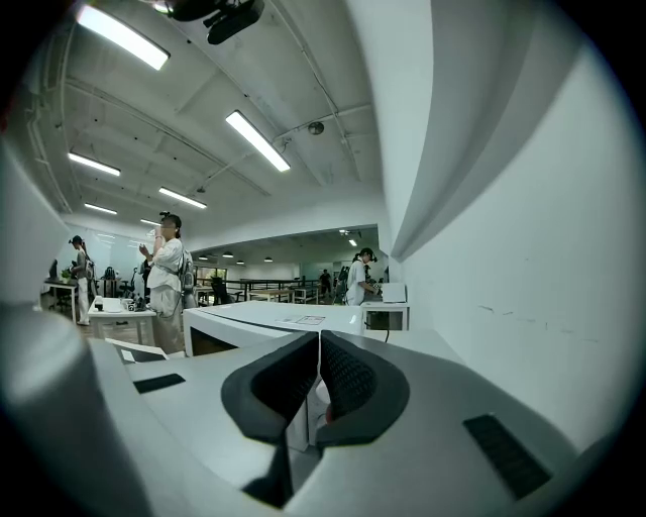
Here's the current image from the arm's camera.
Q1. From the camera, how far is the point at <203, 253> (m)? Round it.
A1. ~5.02 meters.

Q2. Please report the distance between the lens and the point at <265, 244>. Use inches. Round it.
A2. ~190 inches.

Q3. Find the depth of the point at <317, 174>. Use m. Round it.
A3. ~2.79 meters.

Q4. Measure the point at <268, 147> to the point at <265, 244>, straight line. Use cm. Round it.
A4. ~350 centimeters.

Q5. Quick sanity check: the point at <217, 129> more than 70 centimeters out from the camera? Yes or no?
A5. Yes.

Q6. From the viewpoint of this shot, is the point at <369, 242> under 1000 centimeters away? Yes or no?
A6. Yes.

